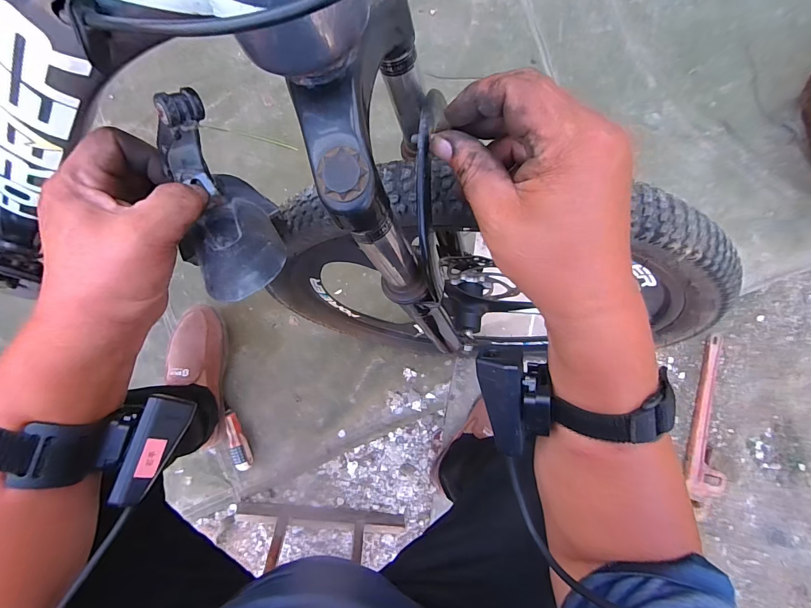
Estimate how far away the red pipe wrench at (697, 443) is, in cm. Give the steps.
Opposite edges: (706, 341), (710, 500)
Real span across the line of sight ≈ 34.4 cm
Span in the image = √((710 − 706)² + (500 − 341)²) = 159 px
Focal length ≈ 380 px
Distance from the camera = focal length × real span ÷ span in the image = 380 × 34.4 ÷ 159 = 82.2 cm
